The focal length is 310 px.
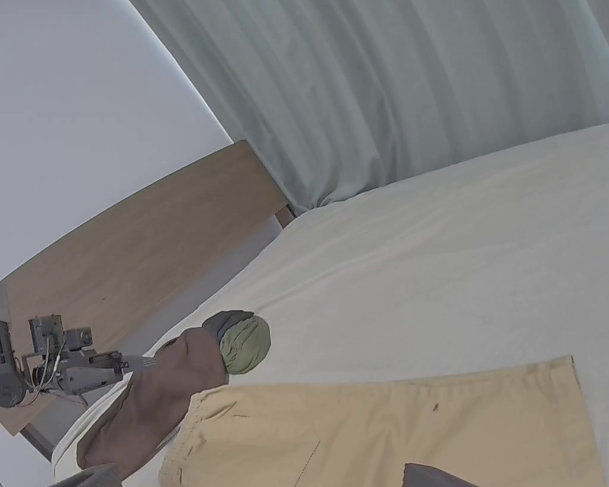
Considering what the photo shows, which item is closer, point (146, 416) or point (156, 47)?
point (146, 416)

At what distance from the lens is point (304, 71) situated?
1.227 meters

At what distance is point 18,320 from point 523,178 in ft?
4.666

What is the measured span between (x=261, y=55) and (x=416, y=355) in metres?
1.345

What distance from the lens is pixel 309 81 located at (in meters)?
1.241

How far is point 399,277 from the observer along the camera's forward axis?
0.553m

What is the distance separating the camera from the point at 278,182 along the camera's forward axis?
1545mm

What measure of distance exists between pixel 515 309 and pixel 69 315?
43.15 inches

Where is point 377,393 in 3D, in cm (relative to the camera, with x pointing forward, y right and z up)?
(30.6, 8.4, -15.8)

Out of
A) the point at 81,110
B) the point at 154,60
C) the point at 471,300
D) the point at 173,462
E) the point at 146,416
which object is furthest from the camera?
the point at 154,60

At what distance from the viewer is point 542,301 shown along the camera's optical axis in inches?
12.82

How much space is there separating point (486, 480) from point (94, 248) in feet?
3.720

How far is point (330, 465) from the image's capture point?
0.249 meters

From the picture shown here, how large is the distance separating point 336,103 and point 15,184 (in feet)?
4.020

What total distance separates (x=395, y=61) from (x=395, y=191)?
1.520 ft

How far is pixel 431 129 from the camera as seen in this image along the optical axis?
1.114m

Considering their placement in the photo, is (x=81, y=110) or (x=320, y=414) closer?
(x=320, y=414)

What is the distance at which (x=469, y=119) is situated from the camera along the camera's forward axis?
1025mm

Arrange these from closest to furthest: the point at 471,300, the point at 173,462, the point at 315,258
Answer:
the point at 173,462
the point at 471,300
the point at 315,258

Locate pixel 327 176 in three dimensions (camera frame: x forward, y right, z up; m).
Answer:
(1.423, 0.108, 0.301)

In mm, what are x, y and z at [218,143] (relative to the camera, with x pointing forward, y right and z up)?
(1488, -407, 504)

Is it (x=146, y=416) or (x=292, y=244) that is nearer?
(x=146, y=416)

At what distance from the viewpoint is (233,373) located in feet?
1.750
